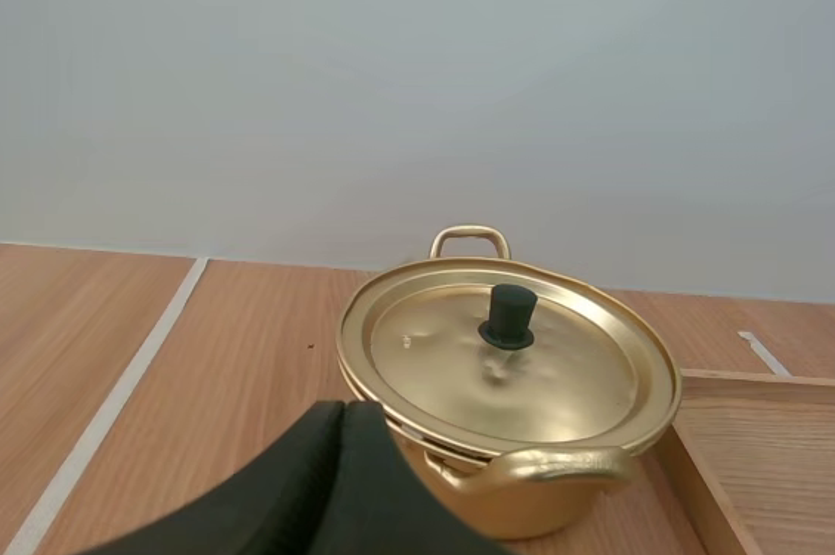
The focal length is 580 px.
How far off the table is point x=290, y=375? 0.000 m
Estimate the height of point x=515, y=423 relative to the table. 0.070 m
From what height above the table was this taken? 0.232 m
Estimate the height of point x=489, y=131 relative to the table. 0.128 m
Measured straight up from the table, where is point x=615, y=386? 0.070 m
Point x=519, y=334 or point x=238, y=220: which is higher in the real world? point x=519, y=334
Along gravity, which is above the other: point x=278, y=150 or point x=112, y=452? point x=278, y=150
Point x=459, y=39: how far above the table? 0.191 m
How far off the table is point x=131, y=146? 0.093 m
